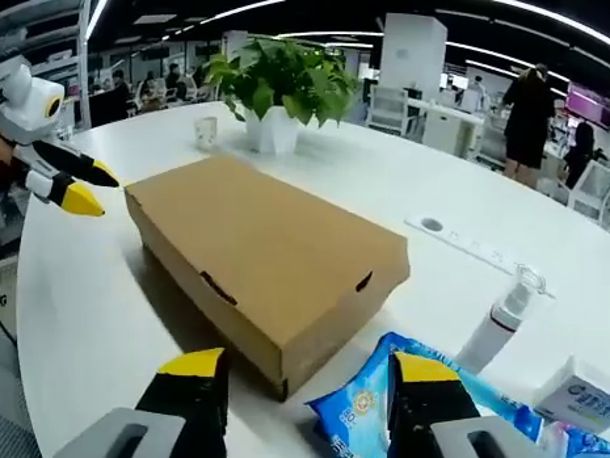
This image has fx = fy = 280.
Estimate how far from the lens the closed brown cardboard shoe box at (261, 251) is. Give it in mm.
The depth is 203 millimeters.
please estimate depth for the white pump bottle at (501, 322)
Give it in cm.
It's roughly 16.3 centimeters from the lens.
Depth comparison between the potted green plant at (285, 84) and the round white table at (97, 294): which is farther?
The potted green plant, by depth.
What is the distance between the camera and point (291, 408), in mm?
I'd say 187 millimeters.
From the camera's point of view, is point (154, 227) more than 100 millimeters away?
Yes.
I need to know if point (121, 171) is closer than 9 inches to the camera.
No.
